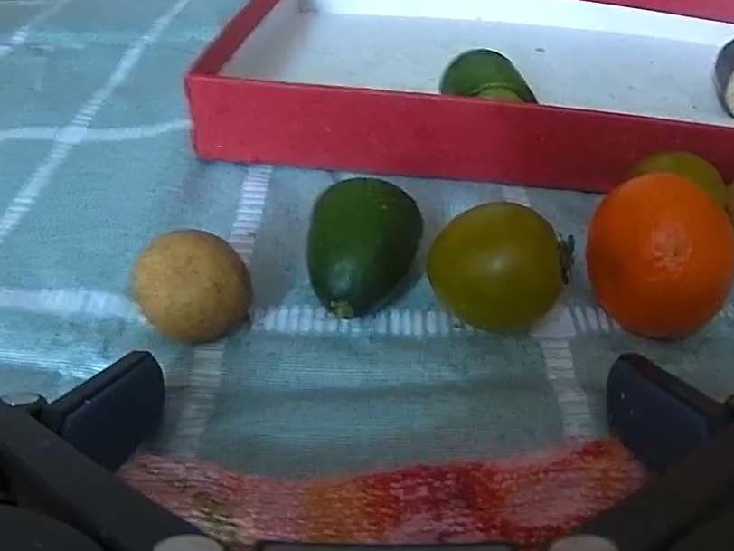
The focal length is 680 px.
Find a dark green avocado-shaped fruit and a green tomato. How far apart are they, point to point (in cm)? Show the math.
Dark green avocado-shaped fruit: pixel (367, 224), depth ≈ 17.7 cm
Green tomato: pixel (497, 265), depth ≈ 16.4 cm
Difference across the image ≈ 3.4 cm
Depth difference = 17.7 - 16.4 = 1.3 cm
Total distance = √(difference across the image² + depth difference²) = √(3.4² + 1.3²) = 3.6 cm
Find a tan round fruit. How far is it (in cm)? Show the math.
Position in the image: (191, 281)
Edges: (159, 237), (224, 335)
Size in the image = √((224 - 159)² + (335 - 237)²) = 118 px
Actual size ≈ 3.0 cm
Depth = focal length × actual size / size in the image = 680 × 3.0 / 118 = 17.3 cm
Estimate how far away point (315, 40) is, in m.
0.35
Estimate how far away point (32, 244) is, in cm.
20.2
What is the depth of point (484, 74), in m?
0.24
